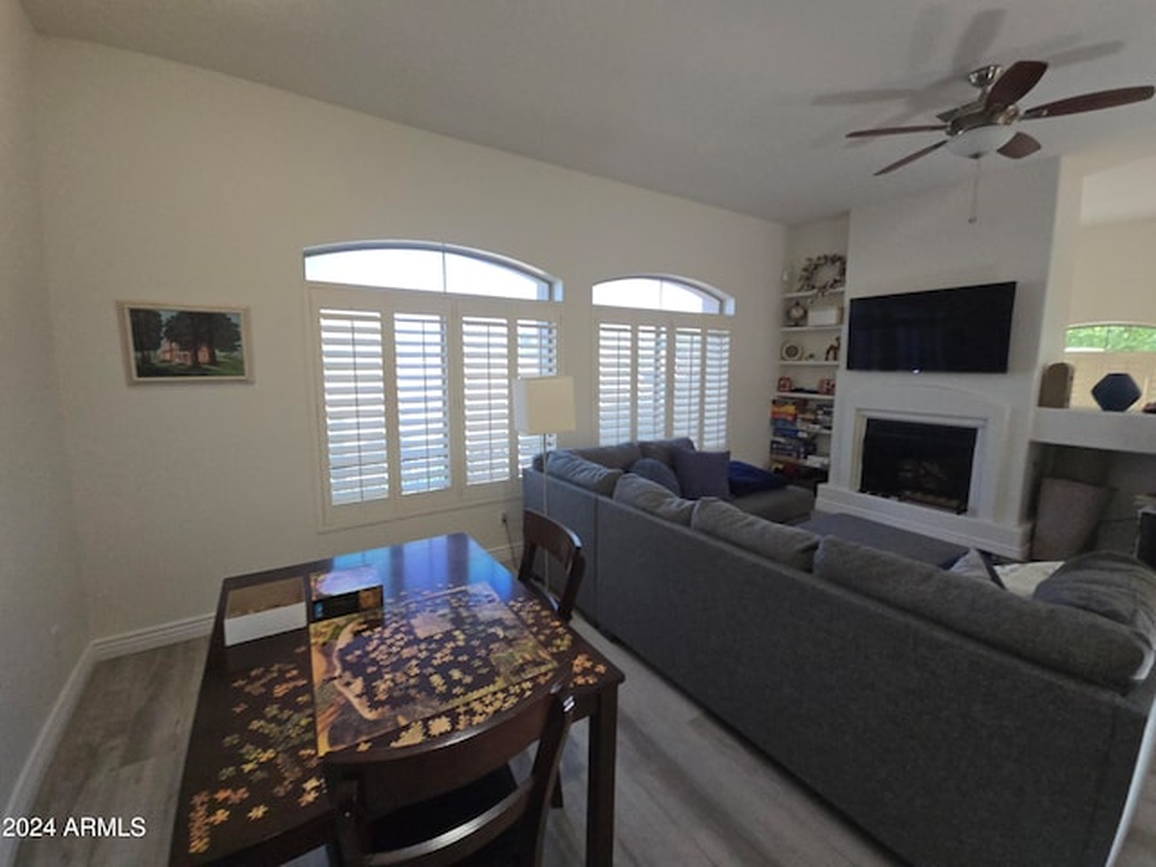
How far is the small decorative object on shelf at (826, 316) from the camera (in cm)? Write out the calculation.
Endpoints: (806, 315), (842, 315)
Real size ≈ 38.4 cm
Size in the image = 842 - 806 = 36 px
Focal length ≈ 490 px
Depth = focal length × real size / size in the image = 490 × 38.4 / 36 = 522.7 cm
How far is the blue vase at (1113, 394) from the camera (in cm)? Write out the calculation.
Endpoints: (1090, 392), (1141, 392)
Real size ≈ 37.8 cm
Size in the image = 1141 - 1090 = 51 px
Depth = focal length × real size / size in the image = 490 × 37.8 / 51 = 363.2 cm
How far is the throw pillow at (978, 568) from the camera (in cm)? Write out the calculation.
Endpoints: (949, 567), (1006, 587)
Real size ≈ 22.1 cm
Size in the image = √((1006 - 949)² + (587 - 567)²) = 60 px
Depth = focal length × real size / size in the image = 490 × 22.1 / 60 = 180.5 cm
